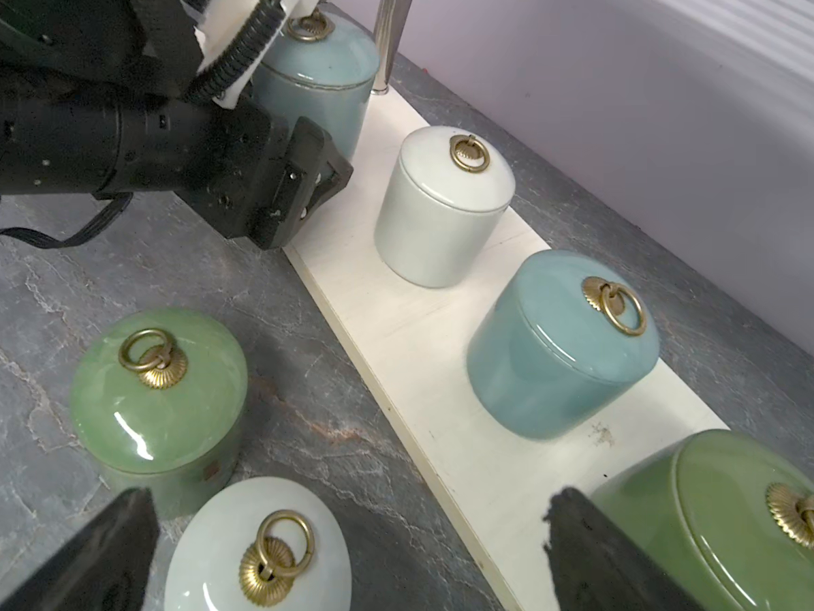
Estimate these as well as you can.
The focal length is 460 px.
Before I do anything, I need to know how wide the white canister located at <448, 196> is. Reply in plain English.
6.8 cm, roughly.
